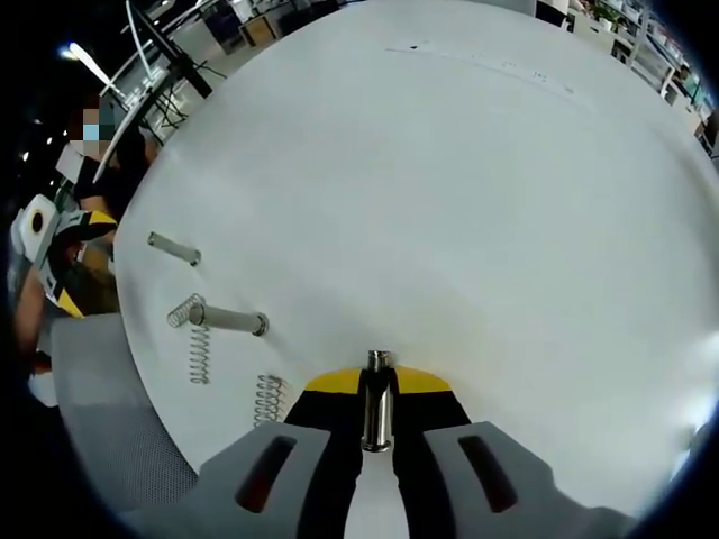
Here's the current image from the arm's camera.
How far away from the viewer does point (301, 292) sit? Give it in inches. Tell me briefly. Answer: The camera is 5.8 in from point (301, 292).
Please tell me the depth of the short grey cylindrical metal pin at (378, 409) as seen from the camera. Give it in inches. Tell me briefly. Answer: It's about 4.1 in away.
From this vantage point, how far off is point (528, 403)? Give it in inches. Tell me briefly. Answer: Around 3.7 in.
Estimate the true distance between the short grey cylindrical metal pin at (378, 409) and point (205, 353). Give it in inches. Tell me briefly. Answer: Around 5.8 in, point to point.
